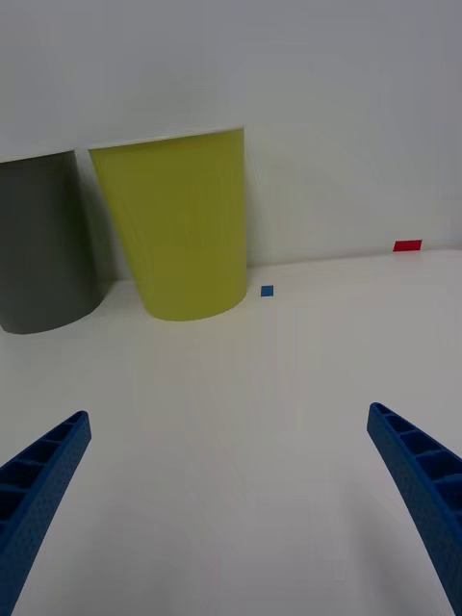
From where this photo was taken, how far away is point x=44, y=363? 45.9 centimetres
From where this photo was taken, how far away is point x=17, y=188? 44.2 centimetres
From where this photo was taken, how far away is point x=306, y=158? 58.0 centimetres
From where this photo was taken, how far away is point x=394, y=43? 50.5 centimetres
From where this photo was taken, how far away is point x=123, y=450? 31.4 centimetres
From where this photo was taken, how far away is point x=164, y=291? 49.8 centimetres
